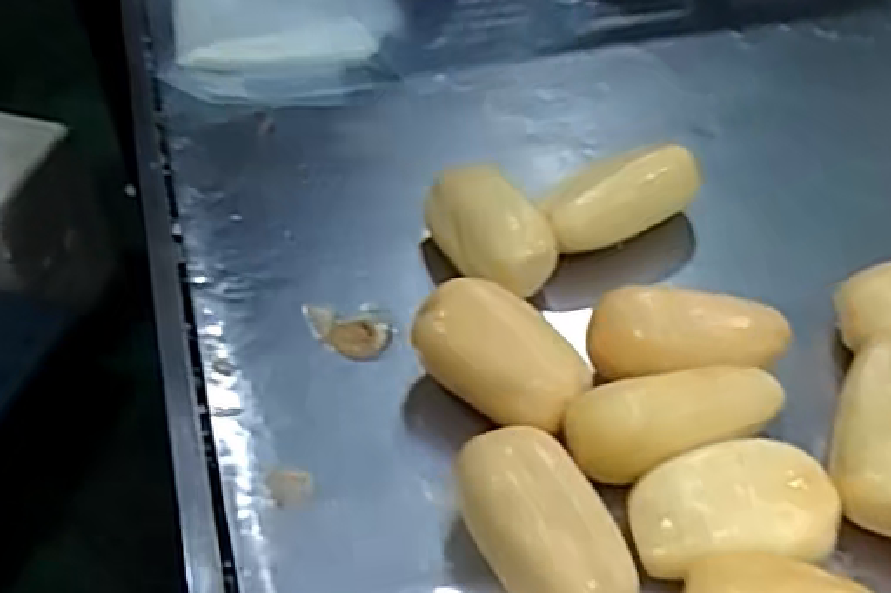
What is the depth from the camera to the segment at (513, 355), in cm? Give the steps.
Edges: (422, 302), (567, 408)
True span parallel to the image plane ≈ 13.2 cm
Apparent span = √((567 − 422)² + (408 − 302)²) = 180 px
Focal length ≈ 970 px
Depth = focal length × true span / apparent span = 970 × 13.2 / 180 = 71.1 cm
